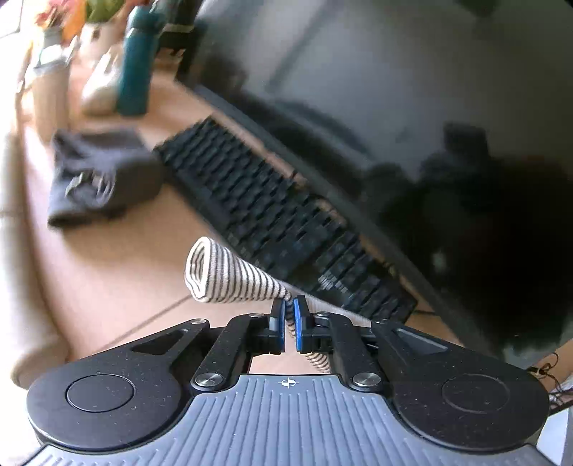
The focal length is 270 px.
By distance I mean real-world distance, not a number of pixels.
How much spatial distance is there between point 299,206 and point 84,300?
284 mm

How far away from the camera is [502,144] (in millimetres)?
186

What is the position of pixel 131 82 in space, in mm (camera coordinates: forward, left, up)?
(364, 279, 277)

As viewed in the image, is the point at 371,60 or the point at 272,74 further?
the point at 272,74

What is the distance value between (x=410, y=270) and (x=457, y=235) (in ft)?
0.234

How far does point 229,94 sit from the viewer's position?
36.1 centimetres

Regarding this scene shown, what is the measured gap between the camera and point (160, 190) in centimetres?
33.8

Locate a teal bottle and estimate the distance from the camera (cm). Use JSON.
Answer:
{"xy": [137, 68], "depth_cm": 34.9}

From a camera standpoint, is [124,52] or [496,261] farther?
[124,52]

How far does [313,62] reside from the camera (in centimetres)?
27.2

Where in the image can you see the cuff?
(215,272)

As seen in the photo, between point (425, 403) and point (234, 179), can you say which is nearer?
point (425, 403)

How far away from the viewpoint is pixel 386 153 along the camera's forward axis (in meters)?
0.265

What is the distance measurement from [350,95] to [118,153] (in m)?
0.275

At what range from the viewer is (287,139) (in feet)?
1.091

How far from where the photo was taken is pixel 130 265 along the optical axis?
26.3 cm

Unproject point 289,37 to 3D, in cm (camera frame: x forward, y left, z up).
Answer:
(27.4, -0.4, 25.6)

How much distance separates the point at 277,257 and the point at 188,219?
126 millimetres

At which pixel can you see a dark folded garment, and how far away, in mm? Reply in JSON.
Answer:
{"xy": [97, 175], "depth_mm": 239}

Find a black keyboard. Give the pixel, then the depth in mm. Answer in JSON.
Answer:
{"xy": [279, 228], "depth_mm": 328}

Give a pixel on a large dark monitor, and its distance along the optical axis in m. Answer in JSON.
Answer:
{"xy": [358, 89], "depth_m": 0.257}

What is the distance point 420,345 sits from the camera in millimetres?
75
